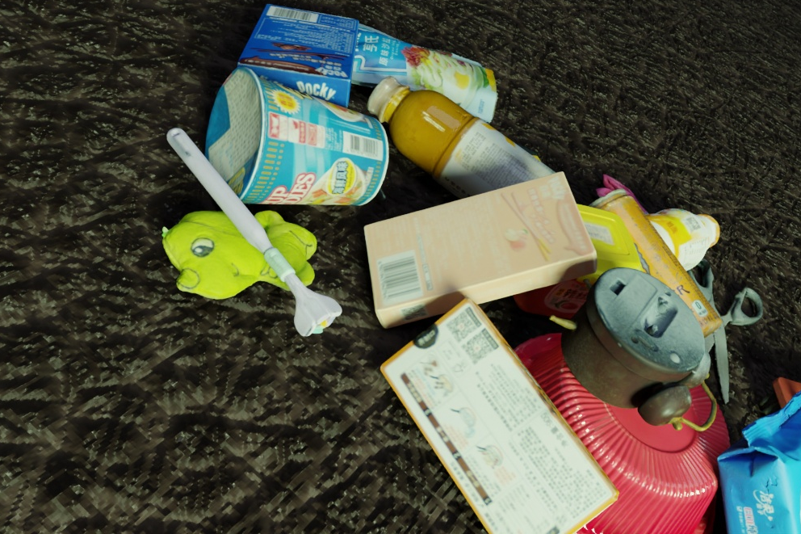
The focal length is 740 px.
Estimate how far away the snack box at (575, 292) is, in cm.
60.1
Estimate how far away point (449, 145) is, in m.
0.616
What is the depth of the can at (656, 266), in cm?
64.6
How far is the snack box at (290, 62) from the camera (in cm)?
62.2
